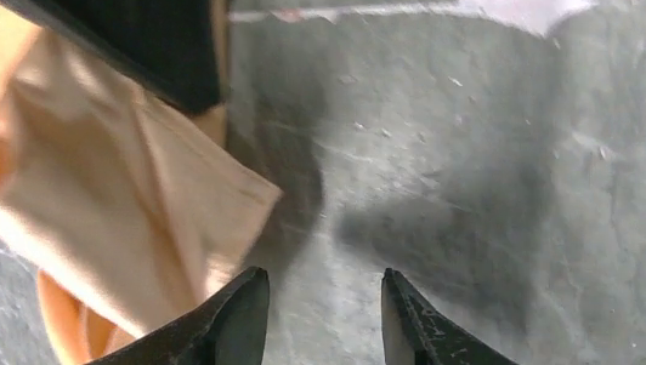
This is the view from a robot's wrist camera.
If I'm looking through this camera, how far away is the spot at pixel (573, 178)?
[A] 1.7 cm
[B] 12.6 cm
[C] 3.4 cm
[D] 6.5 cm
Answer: [B] 12.6 cm
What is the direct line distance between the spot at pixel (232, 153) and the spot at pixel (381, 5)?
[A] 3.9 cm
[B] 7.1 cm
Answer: [B] 7.1 cm
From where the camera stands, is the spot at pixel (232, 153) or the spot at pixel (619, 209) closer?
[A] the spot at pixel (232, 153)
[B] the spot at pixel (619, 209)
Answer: [B] the spot at pixel (619, 209)
